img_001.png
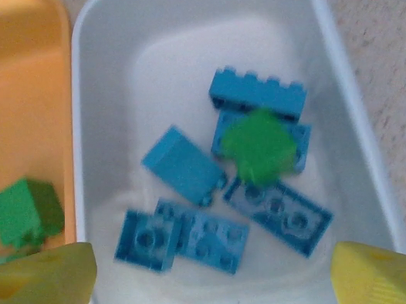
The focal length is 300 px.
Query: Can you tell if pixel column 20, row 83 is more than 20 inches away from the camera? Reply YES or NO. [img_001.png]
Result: NO
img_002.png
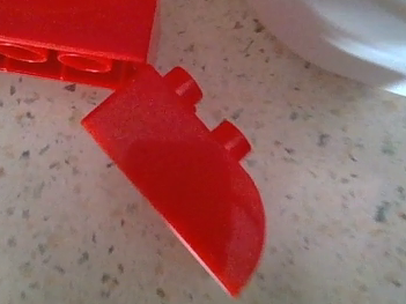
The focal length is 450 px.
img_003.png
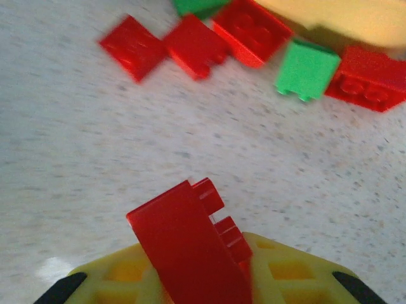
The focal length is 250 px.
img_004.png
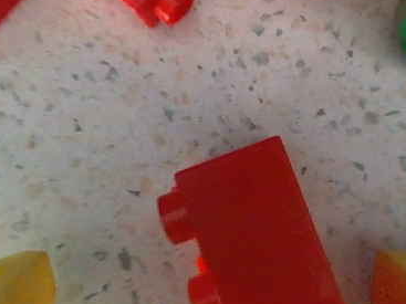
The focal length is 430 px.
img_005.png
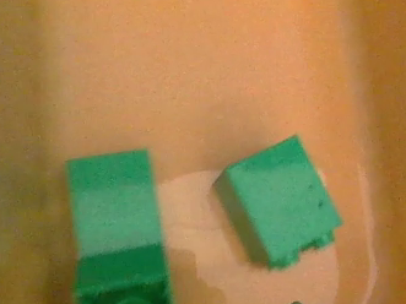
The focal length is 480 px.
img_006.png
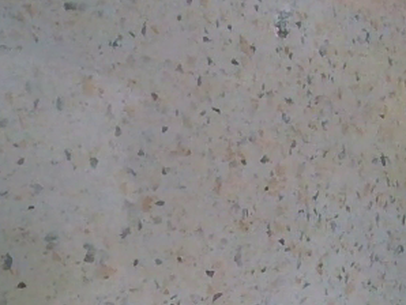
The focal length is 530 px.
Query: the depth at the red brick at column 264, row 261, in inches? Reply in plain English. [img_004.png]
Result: Depth: 2.8 inches.
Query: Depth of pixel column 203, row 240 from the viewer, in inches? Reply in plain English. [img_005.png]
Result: The depth is 7.8 inches.
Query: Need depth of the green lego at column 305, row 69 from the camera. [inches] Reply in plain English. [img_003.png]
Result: The depth is 6.3 inches.
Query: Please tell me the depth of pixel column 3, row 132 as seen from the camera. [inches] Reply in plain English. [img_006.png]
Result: It's about 4.1 inches away.
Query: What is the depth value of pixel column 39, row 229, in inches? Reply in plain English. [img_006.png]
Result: I'd estimate 4.3 inches.
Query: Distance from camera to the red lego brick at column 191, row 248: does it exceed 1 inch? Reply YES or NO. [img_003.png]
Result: YES
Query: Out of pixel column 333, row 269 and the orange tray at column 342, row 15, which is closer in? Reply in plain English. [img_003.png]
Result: Pixel column 333, row 269, I think.
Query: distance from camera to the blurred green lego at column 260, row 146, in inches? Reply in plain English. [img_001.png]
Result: The camera is 7.3 inches from the blurred green lego at column 260, row 146.
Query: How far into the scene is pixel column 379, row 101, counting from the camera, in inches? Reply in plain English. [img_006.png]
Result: 8.0 inches, roughly.
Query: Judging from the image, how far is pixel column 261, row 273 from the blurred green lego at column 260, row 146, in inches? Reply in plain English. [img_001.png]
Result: ~3.4 inches
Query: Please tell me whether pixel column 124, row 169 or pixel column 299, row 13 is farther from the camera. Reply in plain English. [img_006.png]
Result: Pixel column 299, row 13, by depth.
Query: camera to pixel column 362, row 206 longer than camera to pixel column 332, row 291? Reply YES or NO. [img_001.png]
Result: NO
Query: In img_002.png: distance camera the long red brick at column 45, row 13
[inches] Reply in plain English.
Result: 3.6 inches, roughly.
